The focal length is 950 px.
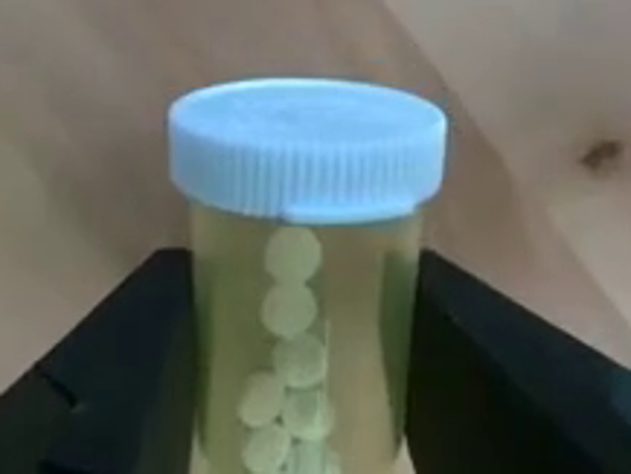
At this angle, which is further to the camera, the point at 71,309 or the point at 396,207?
the point at 71,309

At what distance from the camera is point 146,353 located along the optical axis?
77 mm

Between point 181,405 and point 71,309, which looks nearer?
point 181,405

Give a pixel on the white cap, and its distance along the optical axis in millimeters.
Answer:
(303, 152), 87 millimeters

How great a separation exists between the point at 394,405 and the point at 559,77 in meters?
0.041

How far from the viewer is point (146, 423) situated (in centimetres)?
6.7

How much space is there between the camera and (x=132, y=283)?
0.304ft

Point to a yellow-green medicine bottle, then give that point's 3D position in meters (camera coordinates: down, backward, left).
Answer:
[300, 385], at (0.015, -0.097, 0.002)

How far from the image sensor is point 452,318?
0.291 ft

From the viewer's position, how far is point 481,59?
106mm

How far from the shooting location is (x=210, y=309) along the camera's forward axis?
0.097m

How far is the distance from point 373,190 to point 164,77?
1.21 inches

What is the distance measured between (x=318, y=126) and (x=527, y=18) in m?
0.030

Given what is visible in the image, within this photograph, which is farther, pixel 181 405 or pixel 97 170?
pixel 97 170

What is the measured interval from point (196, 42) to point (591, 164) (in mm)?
48

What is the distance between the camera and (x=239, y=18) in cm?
10.4

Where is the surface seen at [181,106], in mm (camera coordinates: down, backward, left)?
(-14, -97, 14)

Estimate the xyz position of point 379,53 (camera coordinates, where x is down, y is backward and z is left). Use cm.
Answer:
(-2.1, -10.6, -0.7)

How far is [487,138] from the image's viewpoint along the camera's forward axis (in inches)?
4.31
